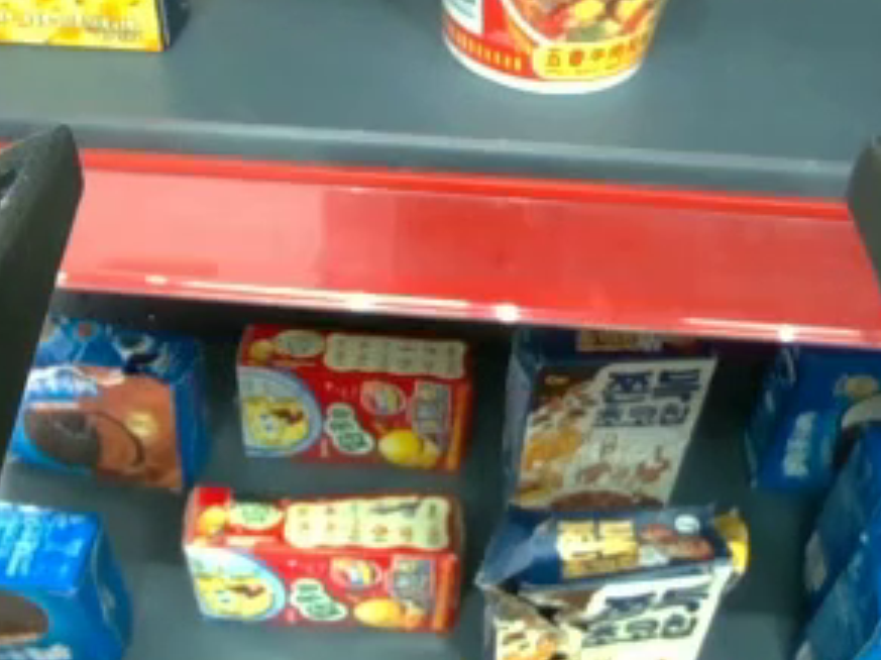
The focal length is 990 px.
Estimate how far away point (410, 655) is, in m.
0.572
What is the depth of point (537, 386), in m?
0.561
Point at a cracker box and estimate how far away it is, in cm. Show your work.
Pixel: (322, 561)
Edge pixels: (187, 553), (459, 564)
Size in the image = sqrt((459 - 187)^2 + (564 - 553)^2) = 272 px
Physical size ≈ 14.9 cm
Distance = focal length * physical size / size in the image = 990 * 14.9 / 272 = 54.2 cm
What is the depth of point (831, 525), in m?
0.588
